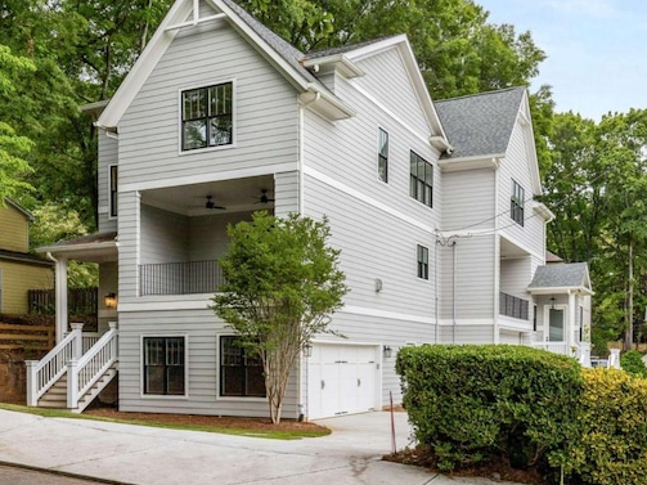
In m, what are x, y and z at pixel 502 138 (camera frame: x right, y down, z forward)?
(5.98, -3.48, 23.71)

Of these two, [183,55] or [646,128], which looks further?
[646,128]

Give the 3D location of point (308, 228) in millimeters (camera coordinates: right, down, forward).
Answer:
(-316, -291, 14562)

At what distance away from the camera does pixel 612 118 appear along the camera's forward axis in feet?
146

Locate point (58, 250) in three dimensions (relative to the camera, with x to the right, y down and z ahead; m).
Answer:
(-7.28, 0.21, 19.54)

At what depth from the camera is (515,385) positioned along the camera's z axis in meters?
8.60

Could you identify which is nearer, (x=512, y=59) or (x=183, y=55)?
(x=183, y=55)

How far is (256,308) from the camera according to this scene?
1422 cm

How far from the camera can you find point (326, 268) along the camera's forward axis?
46.6ft

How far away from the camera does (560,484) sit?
337 inches

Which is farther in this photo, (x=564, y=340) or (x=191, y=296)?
(x=564, y=340)

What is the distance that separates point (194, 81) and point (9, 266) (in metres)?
14.6

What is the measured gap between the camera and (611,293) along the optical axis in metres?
49.1

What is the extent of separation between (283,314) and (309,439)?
274cm

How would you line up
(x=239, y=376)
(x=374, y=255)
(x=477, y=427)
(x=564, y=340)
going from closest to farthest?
(x=477, y=427) < (x=239, y=376) < (x=374, y=255) < (x=564, y=340)

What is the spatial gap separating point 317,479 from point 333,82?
11.0 meters

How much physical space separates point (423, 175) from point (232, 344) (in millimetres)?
9909

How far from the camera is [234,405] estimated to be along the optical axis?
15853 mm

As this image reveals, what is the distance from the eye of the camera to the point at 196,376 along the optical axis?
16.4m

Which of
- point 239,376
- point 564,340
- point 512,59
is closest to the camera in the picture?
point 239,376

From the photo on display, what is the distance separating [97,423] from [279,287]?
4.12 m

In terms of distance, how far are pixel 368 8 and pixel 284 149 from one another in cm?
1879

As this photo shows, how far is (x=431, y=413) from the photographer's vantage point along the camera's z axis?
8981mm
